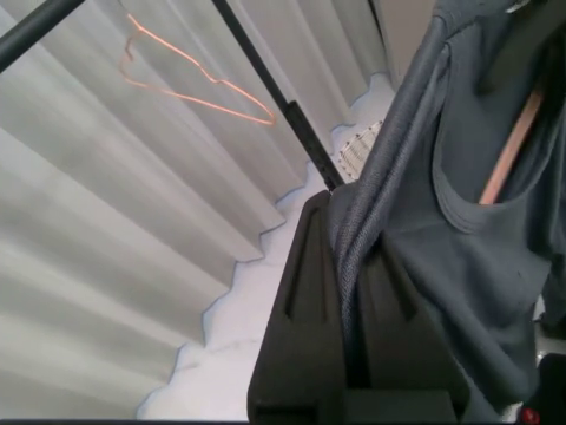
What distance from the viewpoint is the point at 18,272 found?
106.3 centimetres

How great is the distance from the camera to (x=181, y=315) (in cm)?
144.9

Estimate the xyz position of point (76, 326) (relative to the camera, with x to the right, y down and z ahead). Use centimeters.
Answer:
(-63.1, 34.8, 119.9)

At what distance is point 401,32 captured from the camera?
1.57 meters

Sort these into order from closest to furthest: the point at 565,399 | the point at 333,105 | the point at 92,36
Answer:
the point at 565,399 < the point at 92,36 < the point at 333,105

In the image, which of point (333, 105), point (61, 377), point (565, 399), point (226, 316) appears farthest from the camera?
point (333, 105)

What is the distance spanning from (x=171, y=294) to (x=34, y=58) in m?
0.85

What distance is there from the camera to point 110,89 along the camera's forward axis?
1110mm

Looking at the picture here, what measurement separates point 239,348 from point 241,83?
977mm

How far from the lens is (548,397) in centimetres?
69.2

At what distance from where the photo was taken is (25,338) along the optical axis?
3.622 ft

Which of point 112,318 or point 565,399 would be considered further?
point 112,318

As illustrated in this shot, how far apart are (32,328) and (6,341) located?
64mm

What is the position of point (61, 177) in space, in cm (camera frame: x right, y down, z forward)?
(-60.1, -9.5, 107.3)

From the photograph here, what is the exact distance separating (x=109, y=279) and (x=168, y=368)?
1.489 feet

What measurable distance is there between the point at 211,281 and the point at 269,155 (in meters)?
0.56

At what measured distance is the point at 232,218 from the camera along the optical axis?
1467 millimetres

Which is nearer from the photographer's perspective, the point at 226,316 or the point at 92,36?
the point at 92,36

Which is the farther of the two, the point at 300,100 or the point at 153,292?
the point at 300,100

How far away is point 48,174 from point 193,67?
0.56 meters

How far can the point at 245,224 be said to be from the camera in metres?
1.55

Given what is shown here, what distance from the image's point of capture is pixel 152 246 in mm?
1301

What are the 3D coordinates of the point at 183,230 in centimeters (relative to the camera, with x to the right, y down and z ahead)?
(-35.1, 6.5, 138.4)
